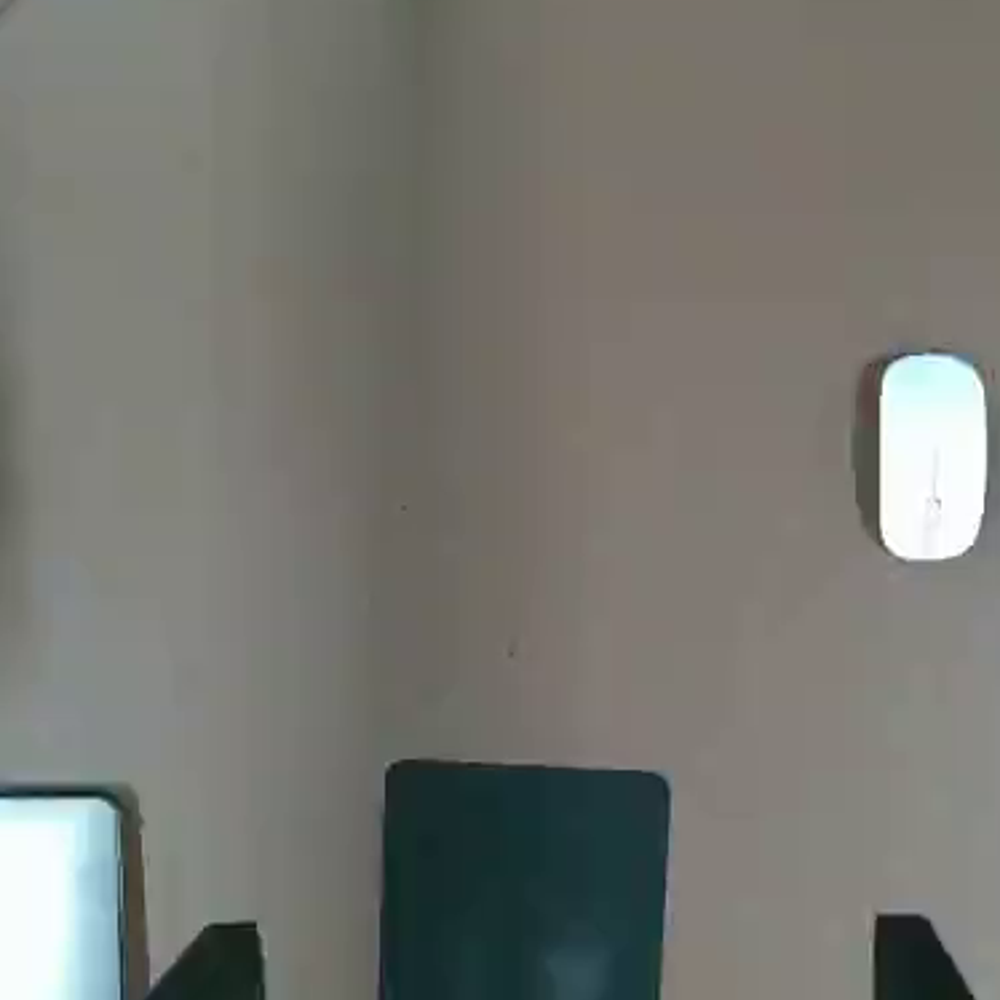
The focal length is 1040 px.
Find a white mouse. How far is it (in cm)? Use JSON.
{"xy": [931, 423], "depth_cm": 57.0}
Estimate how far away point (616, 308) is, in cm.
58.2
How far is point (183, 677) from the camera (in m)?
0.59
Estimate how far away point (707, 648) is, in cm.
59.0
